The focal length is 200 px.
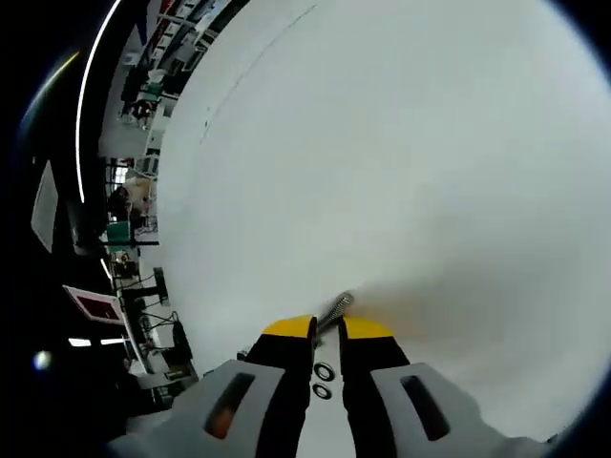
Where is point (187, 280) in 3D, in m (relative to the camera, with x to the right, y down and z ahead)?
(-0.253, 0.101, 0.313)

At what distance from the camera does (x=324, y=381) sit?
13.2 cm

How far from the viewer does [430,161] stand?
0.095 meters

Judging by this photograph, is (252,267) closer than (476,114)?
No

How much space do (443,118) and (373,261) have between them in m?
0.095

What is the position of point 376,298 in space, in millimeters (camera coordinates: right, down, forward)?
(33, 43, 112)

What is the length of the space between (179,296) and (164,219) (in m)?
0.236

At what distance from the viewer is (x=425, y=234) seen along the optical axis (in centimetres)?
9.7

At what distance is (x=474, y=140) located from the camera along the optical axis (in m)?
0.078

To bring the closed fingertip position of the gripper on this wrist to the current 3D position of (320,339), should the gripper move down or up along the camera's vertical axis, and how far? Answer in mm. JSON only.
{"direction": "down", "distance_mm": 29}

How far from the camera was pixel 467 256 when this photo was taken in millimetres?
83

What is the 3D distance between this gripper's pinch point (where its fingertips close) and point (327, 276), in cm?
2.4

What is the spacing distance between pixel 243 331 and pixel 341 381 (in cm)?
12.7

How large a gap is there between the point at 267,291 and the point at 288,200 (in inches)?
3.22

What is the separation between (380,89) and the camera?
0.109 meters

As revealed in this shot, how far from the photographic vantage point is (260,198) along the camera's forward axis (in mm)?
175

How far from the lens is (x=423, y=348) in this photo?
9.3cm

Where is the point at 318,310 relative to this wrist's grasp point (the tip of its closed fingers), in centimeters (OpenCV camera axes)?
(-1.3, 0.5, 0.9)

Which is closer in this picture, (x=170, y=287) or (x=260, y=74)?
(x=260, y=74)

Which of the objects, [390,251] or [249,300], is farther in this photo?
[249,300]

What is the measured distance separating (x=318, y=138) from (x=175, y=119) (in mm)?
739

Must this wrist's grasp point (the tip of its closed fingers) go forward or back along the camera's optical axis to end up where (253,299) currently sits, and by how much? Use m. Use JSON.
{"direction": "forward", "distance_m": 0.054}

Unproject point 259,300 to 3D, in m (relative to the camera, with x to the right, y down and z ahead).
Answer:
(-0.058, 0.069, 0.176)

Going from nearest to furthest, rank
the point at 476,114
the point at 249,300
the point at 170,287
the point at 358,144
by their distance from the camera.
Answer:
the point at 476,114
the point at 358,144
the point at 249,300
the point at 170,287

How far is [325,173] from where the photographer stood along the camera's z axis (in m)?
0.134

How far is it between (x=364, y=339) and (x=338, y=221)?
0.074 m

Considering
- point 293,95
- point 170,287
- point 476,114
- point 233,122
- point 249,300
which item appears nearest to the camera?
point 476,114
